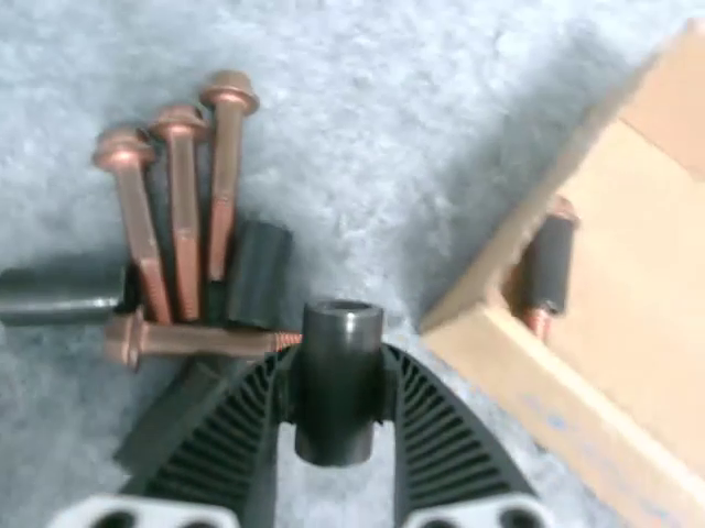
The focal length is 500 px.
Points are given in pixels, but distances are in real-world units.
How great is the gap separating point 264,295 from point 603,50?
0.20 metres

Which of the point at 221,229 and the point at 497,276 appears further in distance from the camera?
the point at 221,229

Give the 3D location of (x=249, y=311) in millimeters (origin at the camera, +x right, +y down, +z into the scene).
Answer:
(-35, 14, 148)

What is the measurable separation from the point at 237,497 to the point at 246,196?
113 millimetres

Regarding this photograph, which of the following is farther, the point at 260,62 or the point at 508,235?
the point at 260,62

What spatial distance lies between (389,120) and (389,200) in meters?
0.03

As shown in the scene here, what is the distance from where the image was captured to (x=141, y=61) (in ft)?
0.58

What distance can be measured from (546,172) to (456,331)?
0.10m

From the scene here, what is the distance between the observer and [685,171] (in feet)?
0.72

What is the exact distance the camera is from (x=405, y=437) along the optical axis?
9.5cm

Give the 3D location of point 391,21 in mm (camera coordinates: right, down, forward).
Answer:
(11, -101, 207)

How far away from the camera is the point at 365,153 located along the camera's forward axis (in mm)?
187

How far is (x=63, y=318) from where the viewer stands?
142 millimetres

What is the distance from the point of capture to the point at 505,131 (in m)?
0.20

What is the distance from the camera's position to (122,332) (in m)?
0.14

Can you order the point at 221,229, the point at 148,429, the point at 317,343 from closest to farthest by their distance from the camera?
the point at 317,343 < the point at 148,429 < the point at 221,229

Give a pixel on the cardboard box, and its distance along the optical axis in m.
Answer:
(572,419), 0.140 m

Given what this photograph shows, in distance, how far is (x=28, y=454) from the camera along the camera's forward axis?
0.14 metres
